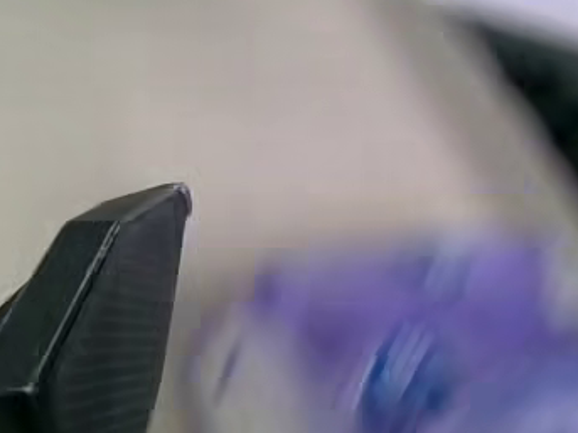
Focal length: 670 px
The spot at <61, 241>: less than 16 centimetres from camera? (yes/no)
Yes.
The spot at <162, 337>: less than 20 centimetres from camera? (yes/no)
Yes.
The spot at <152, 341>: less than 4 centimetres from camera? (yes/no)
No.
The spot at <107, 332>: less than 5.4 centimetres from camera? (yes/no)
No.
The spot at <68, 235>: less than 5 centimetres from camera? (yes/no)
No.
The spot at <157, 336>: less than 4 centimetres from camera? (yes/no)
No.
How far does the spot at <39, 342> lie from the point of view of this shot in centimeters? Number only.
6.2
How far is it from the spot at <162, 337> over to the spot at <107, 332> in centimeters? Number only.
1.8
